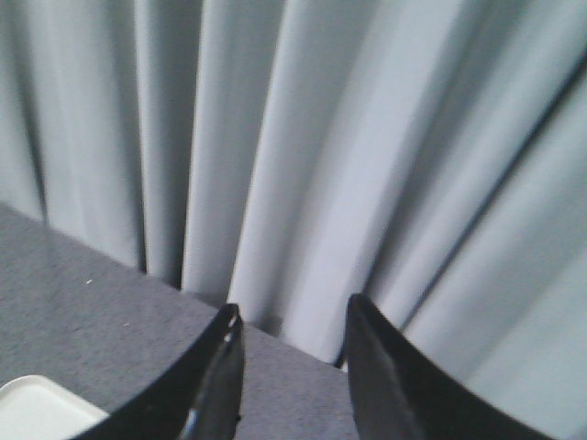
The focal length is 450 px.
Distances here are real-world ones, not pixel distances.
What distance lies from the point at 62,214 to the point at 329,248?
0.471 meters

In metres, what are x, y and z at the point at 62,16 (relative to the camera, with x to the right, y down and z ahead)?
(-0.264, -0.223, 0.528)

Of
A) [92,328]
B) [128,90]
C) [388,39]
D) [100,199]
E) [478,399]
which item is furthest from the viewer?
[100,199]

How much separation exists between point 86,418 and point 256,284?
25.8 cm

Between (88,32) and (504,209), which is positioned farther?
(88,32)

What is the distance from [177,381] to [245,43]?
46.0 centimetres

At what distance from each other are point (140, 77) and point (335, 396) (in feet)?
1.554

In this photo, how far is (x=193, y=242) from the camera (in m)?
0.656

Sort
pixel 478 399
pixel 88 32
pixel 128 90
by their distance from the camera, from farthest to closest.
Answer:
pixel 128 90 > pixel 88 32 > pixel 478 399

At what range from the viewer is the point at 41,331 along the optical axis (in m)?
0.613

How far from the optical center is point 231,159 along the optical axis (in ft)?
1.906

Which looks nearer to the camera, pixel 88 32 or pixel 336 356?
pixel 88 32

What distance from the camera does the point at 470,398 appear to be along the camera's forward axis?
6.9 centimetres

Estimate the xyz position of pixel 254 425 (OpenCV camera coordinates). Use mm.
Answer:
(-44, 266, 559)

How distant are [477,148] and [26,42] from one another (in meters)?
0.590

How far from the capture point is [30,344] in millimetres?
595

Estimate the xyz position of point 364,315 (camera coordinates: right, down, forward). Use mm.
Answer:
(16, 23, 99)

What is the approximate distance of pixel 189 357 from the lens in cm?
8.4

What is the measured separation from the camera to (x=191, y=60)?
540mm

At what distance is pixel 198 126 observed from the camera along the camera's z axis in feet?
1.764

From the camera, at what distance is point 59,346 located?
1.968 ft

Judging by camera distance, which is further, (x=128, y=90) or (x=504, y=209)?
(x=128, y=90)
